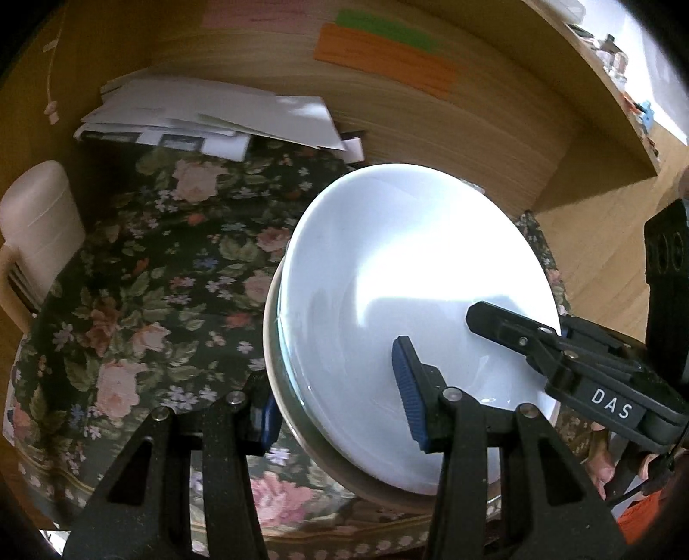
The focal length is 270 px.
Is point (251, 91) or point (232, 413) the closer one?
point (232, 413)

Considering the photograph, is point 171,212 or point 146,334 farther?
point 171,212

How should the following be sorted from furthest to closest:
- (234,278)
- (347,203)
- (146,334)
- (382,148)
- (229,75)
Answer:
(382,148) → (229,75) → (234,278) → (146,334) → (347,203)

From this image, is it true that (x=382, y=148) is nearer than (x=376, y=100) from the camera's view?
No

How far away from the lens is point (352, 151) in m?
0.33

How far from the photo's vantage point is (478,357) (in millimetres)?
137

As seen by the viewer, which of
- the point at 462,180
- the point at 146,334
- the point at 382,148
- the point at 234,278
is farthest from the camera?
the point at 462,180

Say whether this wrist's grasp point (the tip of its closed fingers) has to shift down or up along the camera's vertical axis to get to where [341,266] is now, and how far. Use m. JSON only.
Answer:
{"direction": "up", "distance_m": 0.040}

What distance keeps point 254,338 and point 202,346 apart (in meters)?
0.05

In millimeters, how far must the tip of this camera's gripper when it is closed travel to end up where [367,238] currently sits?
56

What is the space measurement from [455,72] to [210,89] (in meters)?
0.34

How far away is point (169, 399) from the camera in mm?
148

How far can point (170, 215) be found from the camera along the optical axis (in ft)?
0.84

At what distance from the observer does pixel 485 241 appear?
142 mm

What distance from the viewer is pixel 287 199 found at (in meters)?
0.32

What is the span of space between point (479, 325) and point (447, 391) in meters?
0.07

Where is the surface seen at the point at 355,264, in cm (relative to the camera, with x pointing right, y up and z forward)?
(0.6, 0.6, 13.1)

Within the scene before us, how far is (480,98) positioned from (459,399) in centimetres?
45.2

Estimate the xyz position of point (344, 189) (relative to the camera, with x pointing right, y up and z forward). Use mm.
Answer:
(0, 38, 111)

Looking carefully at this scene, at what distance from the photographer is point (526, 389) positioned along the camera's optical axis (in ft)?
0.36

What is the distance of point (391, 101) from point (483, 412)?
0.41 metres

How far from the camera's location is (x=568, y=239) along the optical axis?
14.99 inches

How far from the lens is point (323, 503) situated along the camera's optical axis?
0.14 m

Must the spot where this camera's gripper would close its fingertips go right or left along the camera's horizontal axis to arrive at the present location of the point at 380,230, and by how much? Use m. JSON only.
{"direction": "right", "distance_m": 0.019}

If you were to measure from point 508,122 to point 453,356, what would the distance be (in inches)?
17.45

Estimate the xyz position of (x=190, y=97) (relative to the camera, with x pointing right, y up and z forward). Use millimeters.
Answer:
(-162, 190, 194)

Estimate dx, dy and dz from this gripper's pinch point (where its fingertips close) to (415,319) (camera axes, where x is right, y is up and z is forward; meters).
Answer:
(0.040, 0.012, 0.010)
